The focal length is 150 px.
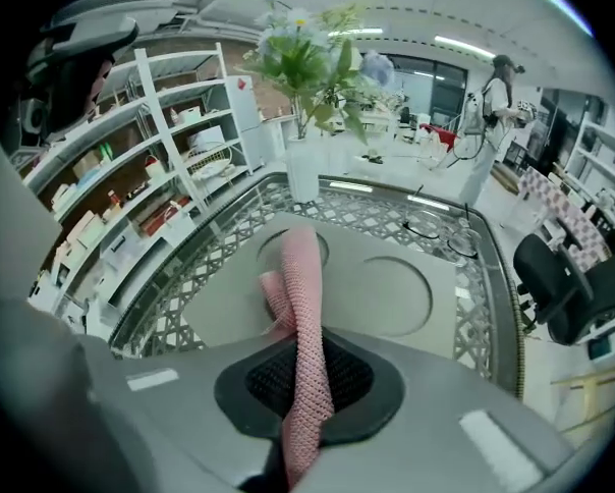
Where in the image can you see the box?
(396, 289)

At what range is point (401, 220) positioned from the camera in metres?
0.271

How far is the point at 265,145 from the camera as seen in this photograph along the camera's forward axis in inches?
94.65

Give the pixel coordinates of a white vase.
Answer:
(302, 168)

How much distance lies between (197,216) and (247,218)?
1.864 m

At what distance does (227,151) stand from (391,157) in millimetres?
2792

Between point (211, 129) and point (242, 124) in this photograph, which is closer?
point (211, 129)

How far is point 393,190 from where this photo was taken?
32.4 centimetres

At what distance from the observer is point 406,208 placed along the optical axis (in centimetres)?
29.0

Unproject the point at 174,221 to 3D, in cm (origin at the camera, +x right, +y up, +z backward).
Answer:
(-153.1, 29.1, -145.7)

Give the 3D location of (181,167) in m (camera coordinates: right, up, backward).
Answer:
(-1.388, 0.870, -1.326)

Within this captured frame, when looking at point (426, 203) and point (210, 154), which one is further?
point (210, 154)

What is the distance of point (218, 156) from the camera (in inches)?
74.18

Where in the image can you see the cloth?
(300, 281)

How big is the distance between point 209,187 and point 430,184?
2.928m

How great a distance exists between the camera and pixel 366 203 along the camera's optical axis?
0.319m

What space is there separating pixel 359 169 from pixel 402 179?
1.994 feet

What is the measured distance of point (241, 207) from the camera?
38.2 centimetres

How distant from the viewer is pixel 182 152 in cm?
164.4

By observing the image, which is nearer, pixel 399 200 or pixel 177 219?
pixel 399 200
